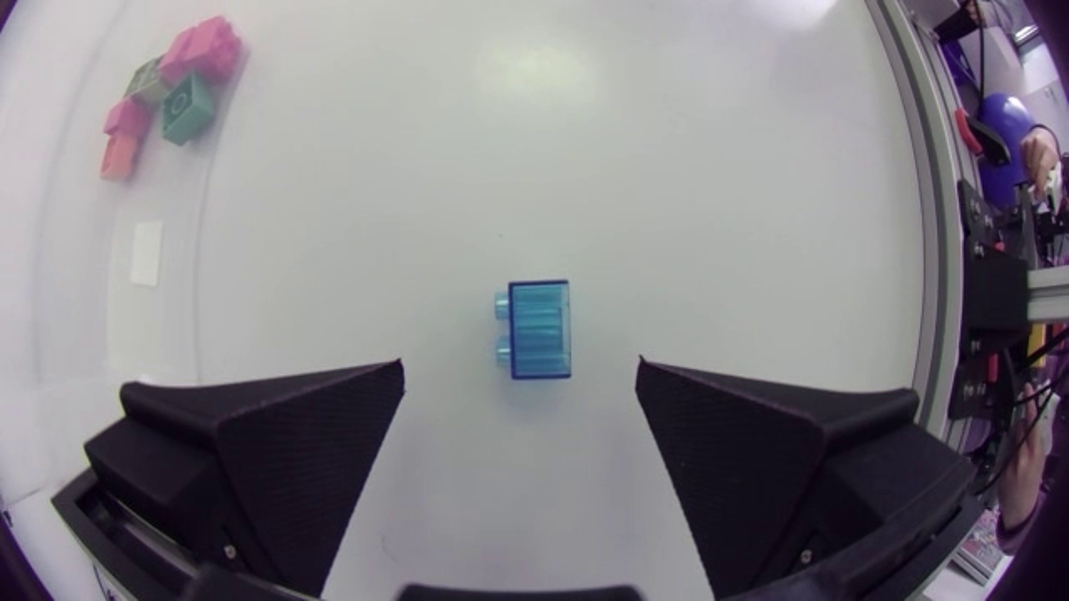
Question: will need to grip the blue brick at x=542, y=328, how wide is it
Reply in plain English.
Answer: The estimated width of the blue brick at x=542, y=328 is 1.9 cm.

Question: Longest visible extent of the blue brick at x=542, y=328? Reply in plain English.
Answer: The true length of the blue brick at x=542, y=328, not its pixel size, is 3.0 cm.

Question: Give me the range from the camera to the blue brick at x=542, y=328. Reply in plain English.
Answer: In camera coordinates, the blue brick at x=542, y=328 has a depth of 11.8 cm.

